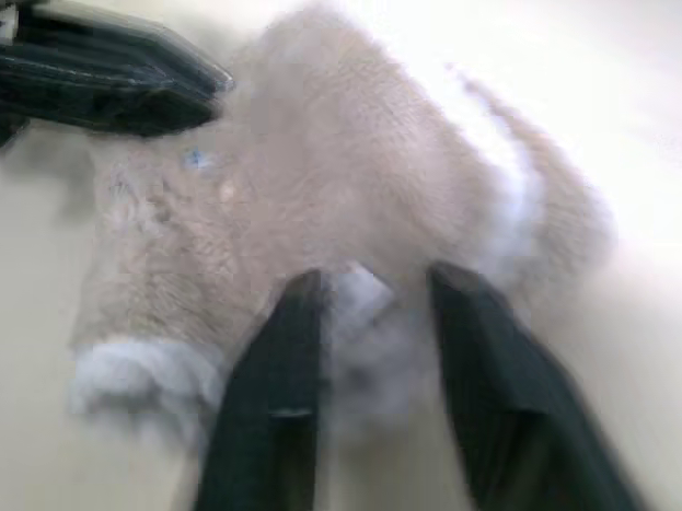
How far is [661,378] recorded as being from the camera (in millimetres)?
103

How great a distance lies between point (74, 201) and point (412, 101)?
11.7 cm

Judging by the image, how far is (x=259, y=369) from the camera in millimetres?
67

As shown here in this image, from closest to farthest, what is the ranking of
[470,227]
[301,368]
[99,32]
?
[301,368] → [470,227] → [99,32]

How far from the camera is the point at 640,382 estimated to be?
0.10m

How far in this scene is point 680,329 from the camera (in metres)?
0.11

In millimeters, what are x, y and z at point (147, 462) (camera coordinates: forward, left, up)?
(92, 42, -45)

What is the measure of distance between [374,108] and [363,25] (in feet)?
0.14

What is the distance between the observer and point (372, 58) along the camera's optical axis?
13.2 centimetres

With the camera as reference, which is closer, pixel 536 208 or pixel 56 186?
pixel 536 208

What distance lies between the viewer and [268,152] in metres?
0.13

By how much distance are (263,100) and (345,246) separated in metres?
0.07

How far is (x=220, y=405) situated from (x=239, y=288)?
4.6 centimetres

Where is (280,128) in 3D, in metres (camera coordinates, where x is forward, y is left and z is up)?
(0.133, 0.019, 0.039)

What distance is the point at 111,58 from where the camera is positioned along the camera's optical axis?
5.17 inches

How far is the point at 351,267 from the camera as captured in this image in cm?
10.2

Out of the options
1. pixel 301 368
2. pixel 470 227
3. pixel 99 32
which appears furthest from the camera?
pixel 99 32

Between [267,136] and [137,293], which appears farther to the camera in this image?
[267,136]

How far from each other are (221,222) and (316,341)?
60 mm

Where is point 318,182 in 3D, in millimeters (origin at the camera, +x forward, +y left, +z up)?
(118, 6, 20)

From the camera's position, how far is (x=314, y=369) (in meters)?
0.07

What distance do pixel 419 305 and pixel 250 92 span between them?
9.6 cm
